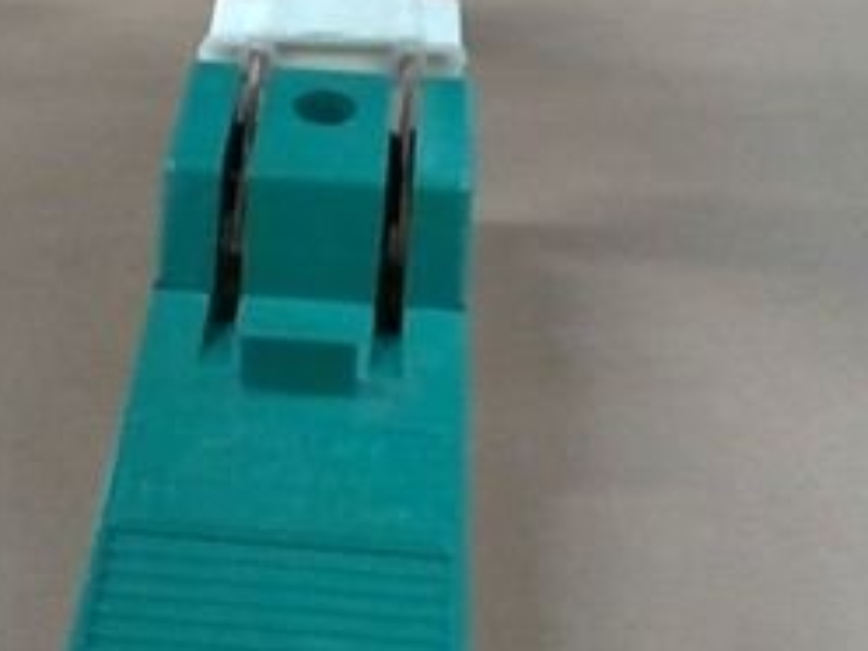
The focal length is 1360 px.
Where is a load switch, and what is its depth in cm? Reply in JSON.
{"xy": [281, 488], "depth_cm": 16.1}
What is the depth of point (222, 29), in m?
0.20
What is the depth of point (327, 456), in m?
0.16
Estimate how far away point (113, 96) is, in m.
0.28
